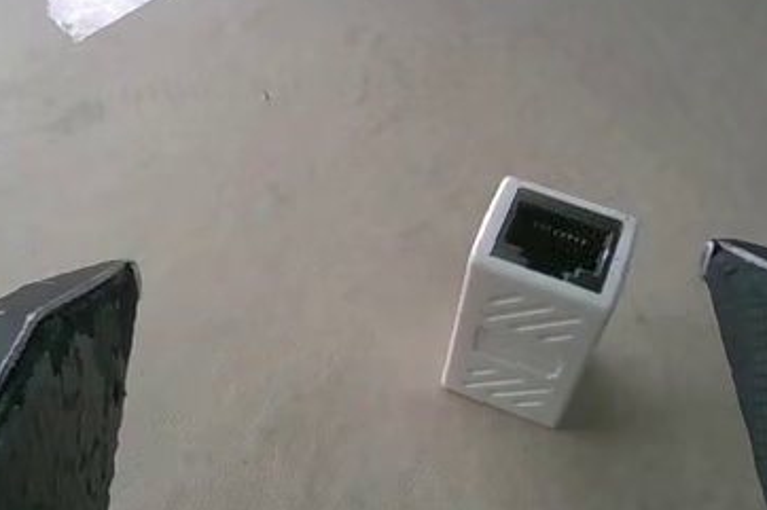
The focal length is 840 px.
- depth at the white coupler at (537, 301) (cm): 11
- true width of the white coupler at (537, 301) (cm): 2
